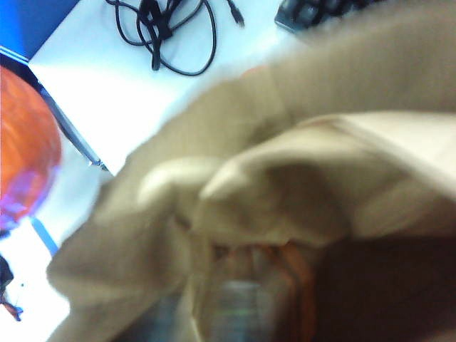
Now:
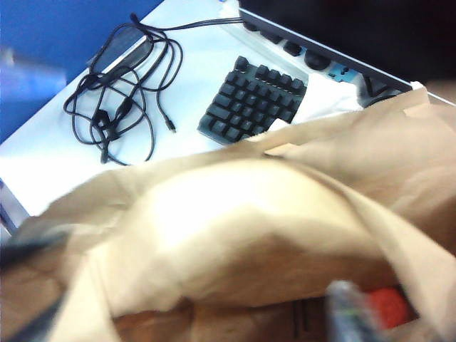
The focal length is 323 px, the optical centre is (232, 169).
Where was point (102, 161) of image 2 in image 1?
[154, 68]
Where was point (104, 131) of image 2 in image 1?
[154, 27]
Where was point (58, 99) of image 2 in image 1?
out of view
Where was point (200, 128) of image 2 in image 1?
[280, 18]
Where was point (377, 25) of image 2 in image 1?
out of view
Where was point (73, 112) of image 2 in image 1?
[116, 2]
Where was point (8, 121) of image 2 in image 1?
[44, 17]
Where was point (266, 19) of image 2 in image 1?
out of view
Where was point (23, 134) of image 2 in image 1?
[64, 33]
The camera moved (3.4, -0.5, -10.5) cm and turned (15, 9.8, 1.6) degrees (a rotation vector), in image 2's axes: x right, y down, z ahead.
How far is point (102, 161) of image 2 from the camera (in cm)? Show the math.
Match in image 1: (154, 68)
Lens distortion: small
With the camera's turn undone = (154, 68) rotated by (-15, -9.8, -1.6) degrees = (96, 156)
Disparity in x = 96 - 102 = -6 px, too small to triangulate
Estimated depth: about 51.7 cm
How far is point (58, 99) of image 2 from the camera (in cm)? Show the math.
Match in image 1: out of view, so can't triangulate
Estimated depth: about 57.5 cm
